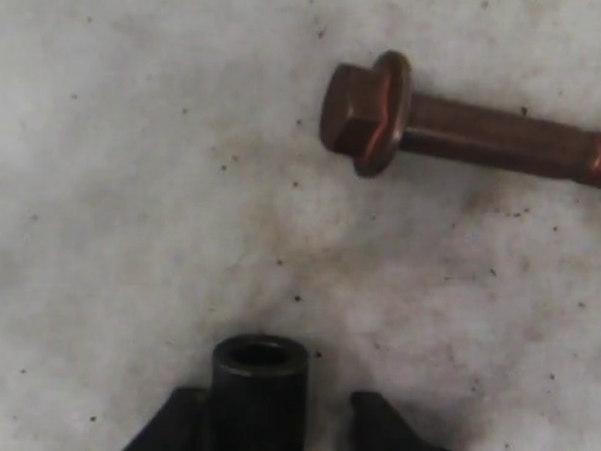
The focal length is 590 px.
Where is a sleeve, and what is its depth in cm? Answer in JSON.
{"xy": [257, 434], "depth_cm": 10.1}
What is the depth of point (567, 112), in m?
0.11
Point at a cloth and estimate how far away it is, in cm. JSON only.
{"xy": [63, 241], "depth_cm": 10.7}
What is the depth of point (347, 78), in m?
0.09
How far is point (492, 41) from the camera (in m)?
0.10
